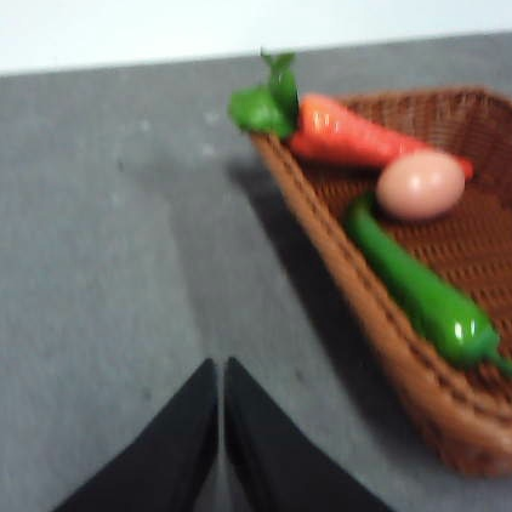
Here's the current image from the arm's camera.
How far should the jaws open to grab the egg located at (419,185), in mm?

Somewhere near 55 mm.

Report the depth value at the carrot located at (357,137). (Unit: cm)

Its depth is about 37.1 cm.

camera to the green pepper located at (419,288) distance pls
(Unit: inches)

About 10.6 in.

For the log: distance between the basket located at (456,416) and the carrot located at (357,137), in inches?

Straight line: 9.1 in.

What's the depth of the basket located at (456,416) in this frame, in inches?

It's roughly 7.0 in from the lens.

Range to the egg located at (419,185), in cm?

Depth: 34.6 cm.

